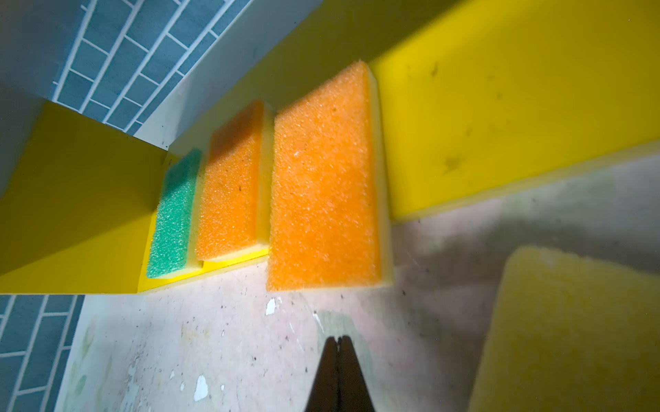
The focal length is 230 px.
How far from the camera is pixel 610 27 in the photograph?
3.47 inches

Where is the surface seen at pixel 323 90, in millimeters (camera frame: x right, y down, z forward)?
(-7, -71, 140)

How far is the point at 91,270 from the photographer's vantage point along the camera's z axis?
0.264m

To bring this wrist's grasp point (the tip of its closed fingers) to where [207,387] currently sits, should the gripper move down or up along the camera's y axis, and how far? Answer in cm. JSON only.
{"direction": "down", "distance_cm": 8.3}

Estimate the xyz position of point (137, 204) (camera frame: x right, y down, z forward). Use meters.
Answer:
(-0.266, -0.014, 0.311)

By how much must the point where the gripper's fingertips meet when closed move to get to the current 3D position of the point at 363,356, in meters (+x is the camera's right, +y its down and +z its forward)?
(0.016, 0.020, 0.030)

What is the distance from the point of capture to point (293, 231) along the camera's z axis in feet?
0.421

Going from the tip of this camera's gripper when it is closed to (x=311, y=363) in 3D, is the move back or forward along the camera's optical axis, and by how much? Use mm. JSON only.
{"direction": "forward", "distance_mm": 47}

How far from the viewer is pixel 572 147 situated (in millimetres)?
86

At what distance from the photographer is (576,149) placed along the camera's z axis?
0.280ft

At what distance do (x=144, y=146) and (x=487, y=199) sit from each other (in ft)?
1.349

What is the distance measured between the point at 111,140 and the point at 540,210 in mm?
428

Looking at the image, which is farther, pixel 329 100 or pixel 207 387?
pixel 207 387

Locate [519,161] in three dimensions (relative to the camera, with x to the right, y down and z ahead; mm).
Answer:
(75, -21, 95)

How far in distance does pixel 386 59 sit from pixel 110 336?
0.491 m

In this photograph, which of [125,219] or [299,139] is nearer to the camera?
[299,139]

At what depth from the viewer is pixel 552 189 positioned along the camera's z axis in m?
0.096

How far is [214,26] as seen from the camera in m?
0.405

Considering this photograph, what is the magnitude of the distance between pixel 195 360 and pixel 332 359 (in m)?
0.197

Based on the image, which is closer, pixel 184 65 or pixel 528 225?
pixel 528 225

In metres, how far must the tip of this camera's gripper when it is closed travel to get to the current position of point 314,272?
0.033

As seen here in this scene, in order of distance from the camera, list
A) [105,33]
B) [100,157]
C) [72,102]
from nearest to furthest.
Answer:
[100,157] < [105,33] < [72,102]

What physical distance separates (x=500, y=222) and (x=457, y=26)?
100mm

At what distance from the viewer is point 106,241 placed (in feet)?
0.913

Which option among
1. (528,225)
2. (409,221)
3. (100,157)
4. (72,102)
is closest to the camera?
(528,225)

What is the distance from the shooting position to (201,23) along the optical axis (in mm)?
399

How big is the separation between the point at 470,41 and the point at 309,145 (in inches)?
3.81
